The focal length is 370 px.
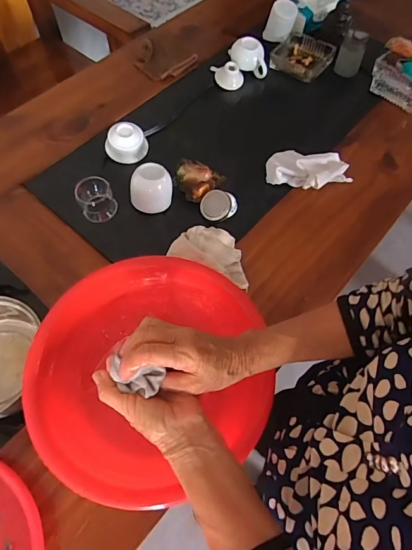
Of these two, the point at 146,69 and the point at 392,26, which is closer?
the point at 146,69

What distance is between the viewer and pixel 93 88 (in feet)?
2.73

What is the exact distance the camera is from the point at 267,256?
2.126 ft

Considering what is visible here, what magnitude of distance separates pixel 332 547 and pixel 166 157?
740mm

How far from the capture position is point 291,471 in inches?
15.06

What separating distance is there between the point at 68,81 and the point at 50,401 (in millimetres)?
688

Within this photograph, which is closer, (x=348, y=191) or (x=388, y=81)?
(x=348, y=191)

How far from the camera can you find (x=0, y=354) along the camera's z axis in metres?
0.54

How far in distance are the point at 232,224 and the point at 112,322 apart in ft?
0.93

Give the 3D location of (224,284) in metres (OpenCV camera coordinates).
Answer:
(0.027, 0.013, 0.528)

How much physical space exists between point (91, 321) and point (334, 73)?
807mm

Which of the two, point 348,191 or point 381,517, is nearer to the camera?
point 381,517

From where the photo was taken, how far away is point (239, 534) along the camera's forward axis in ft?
0.98

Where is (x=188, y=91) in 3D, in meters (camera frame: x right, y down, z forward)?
(-0.039, -0.410, 0.830)

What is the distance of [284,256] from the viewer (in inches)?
25.63

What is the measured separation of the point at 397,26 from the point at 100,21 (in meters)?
0.85

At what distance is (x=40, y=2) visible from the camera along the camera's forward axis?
50.44 inches

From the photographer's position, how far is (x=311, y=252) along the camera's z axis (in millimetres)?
658

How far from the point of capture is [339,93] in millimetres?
899

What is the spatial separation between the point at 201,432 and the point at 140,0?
4.886 feet

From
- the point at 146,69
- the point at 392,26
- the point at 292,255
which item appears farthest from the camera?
the point at 392,26

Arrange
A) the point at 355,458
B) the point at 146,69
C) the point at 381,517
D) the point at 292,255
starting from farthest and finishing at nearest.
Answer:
the point at 146,69 → the point at 292,255 → the point at 355,458 → the point at 381,517

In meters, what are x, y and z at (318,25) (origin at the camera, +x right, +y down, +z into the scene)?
(0.273, -0.604, 0.898)
